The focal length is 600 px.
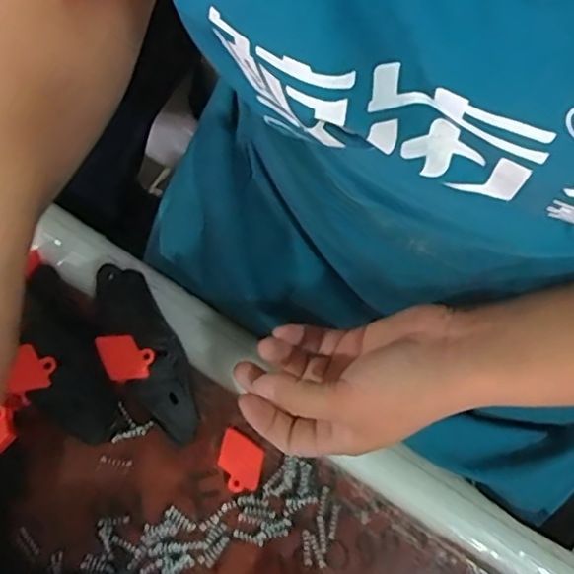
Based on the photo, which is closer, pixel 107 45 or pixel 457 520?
pixel 107 45

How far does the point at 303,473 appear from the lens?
41.2 centimetres

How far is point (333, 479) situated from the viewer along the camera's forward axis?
0.418m

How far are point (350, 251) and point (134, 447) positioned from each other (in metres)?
0.209

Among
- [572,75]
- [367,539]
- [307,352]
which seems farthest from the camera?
[367,539]

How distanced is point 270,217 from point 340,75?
235 millimetres

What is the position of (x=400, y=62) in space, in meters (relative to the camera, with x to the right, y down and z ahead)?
(0.039, -0.076, 0.203)

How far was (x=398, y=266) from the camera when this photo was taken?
1.147ft

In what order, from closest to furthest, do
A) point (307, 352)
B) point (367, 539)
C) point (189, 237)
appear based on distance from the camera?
point (307, 352), point (367, 539), point (189, 237)

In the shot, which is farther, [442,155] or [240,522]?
[240,522]

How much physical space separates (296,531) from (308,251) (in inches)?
7.61

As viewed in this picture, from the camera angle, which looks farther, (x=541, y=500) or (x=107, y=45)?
(x=541, y=500)

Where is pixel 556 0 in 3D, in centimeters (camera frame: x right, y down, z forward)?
(7.2, -7.7, 16.0)

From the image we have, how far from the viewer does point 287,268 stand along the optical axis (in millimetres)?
424

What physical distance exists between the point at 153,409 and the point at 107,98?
204mm

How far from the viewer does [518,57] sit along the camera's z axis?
0.179 metres

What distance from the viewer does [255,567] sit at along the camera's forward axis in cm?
40.5

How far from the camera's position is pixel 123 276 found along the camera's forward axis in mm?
423

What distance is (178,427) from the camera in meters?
0.407

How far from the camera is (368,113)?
0.676 feet

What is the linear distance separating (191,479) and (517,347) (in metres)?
0.242

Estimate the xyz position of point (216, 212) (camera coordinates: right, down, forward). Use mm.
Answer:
(-51, -54, 436)

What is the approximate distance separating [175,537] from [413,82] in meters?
0.337
